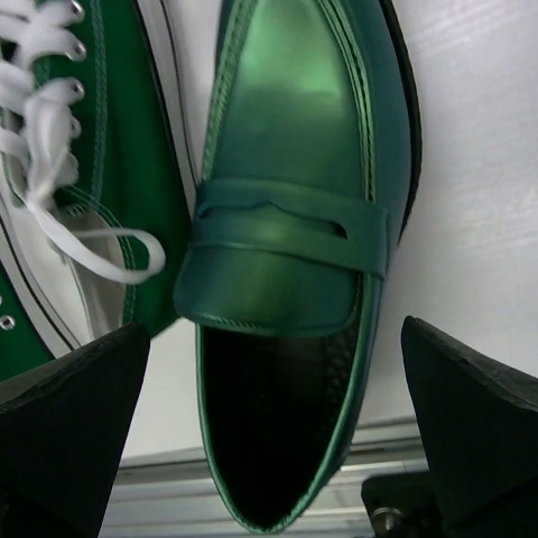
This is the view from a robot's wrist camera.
Question: Suppose the left side of the image were blacked out. Would the green sneaker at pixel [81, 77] be hidden?
Answer: yes

Question: Coming at the teal loafer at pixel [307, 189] from the side opposite the green sneaker: is that the right or left in the camera image?
Answer: right

Question: A curtain is raised over the photo from its bottom edge. Which of the green sneaker or the teal loafer gets covered first?
Answer: the teal loafer

